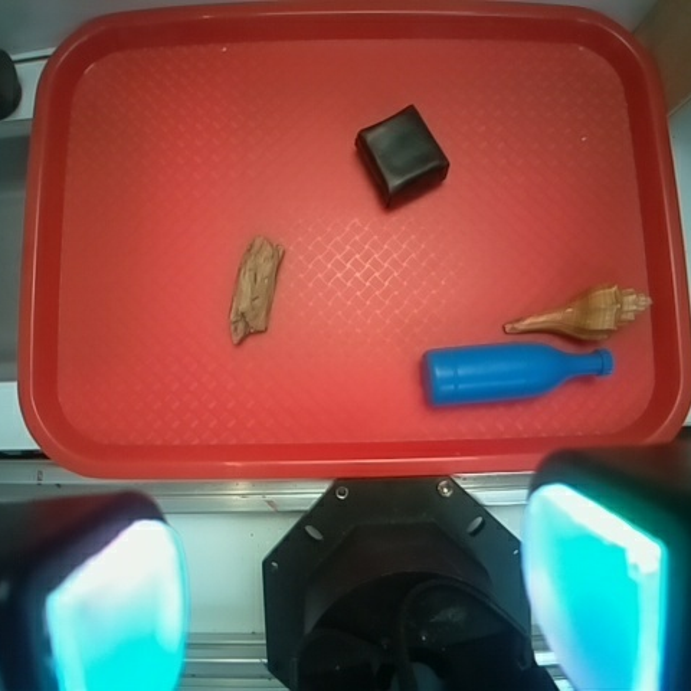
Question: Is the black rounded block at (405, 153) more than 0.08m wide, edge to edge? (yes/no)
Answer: No.

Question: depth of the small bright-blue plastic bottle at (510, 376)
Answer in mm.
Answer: 266mm.

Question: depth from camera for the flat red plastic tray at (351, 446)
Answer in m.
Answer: 0.280m.

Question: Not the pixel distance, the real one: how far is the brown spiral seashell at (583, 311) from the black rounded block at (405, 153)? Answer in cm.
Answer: 14.0cm.

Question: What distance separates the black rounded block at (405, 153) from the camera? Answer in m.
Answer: 0.274m.

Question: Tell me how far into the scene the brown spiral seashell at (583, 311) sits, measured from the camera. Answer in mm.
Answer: 276mm.

